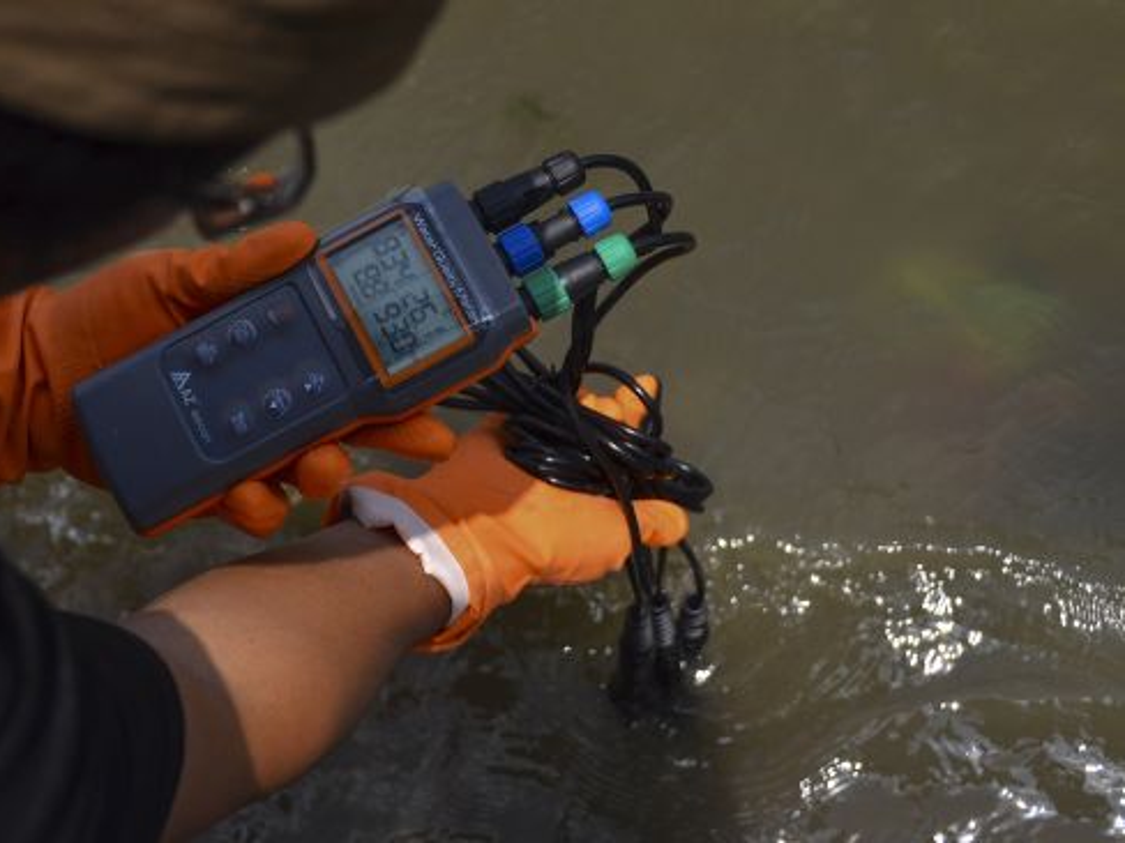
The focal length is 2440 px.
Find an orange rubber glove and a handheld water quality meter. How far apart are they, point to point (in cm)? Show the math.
Orange rubber glove: pixel (63, 339), depth ≈ 107.0 cm
Handheld water quality meter: pixel (305, 358), depth ≈ 100.3 cm
Offset in the image plane ≈ 10.8 cm
Depth offset = 107.0 − 100.3 = 6.7 cm
Total distance = √(offset in the image plane² + depth offset²) = √(10.8² + 6.7²) = 12.7 cm
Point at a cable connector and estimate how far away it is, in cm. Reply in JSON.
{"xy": [526, 192], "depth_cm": 100.8}
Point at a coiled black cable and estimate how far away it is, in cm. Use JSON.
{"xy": [607, 441], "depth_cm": 102.8}
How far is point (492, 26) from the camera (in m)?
1.308
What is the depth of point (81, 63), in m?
0.681
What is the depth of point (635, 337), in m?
1.198
